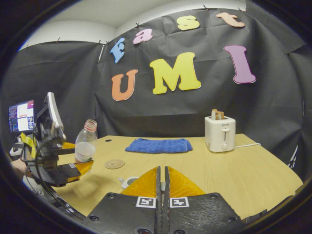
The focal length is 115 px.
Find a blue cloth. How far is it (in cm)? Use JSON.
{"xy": [159, 145], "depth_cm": 62.3}
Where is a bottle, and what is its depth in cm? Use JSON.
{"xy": [85, 143], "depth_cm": 23.7}
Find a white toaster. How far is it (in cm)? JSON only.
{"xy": [222, 133], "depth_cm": 45.8}
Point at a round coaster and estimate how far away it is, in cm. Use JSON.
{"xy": [115, 163], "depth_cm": 45.5}
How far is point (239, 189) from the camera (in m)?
0.213
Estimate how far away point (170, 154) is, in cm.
54.9
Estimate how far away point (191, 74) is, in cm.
70.7
